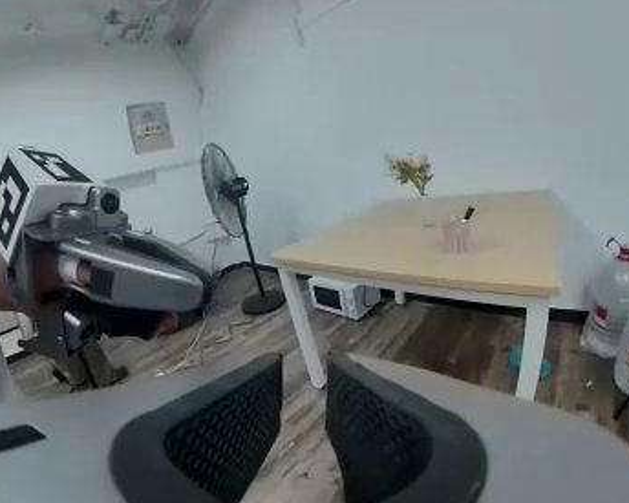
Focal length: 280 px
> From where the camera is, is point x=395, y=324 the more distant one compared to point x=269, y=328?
no
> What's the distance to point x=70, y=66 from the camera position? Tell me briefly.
Roughly 1.99 m from the viewpoint.
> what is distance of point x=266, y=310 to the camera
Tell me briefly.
2.41 m, roughly.
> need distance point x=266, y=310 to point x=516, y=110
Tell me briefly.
Just about 2.28 m.
